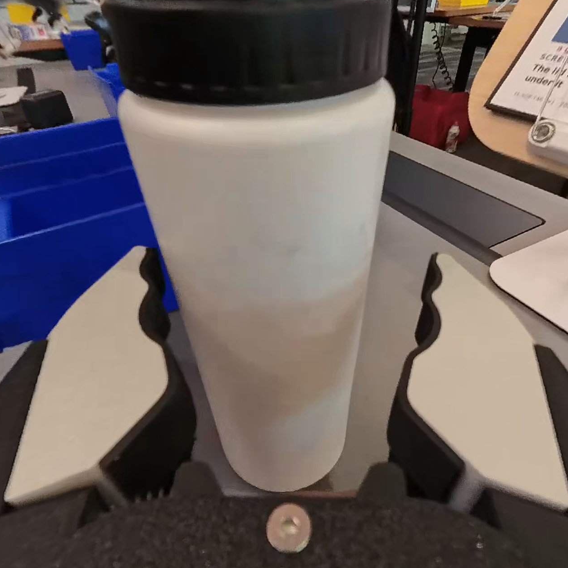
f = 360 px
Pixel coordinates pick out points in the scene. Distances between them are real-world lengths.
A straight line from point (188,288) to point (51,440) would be 2.0 inches long.
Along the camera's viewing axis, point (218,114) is 2.8 inches out.
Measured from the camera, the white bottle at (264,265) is 3.6 inches away.
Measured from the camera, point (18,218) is 14.3 inches away.
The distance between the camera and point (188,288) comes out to 4.2 inches.
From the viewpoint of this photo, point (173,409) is 2.8 inches away.
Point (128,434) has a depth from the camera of 2.6 inches.
